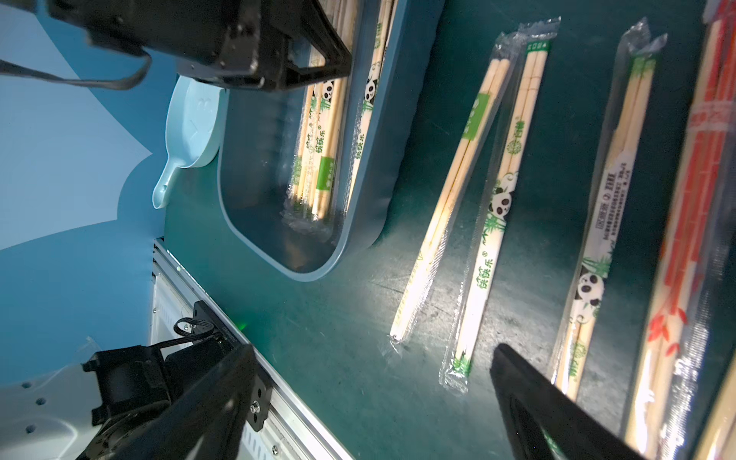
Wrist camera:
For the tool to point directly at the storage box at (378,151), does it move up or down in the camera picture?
That's a move up.
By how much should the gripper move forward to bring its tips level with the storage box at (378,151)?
Roughly 90 mm.
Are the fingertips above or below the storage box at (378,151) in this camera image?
The fingertips appear below the storage box at (378,151) in the camera image.
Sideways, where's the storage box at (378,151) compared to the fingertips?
Just about 6 mm right.
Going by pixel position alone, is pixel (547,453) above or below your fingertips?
Pixel (547,453) appears below the fingertips in the camera image.
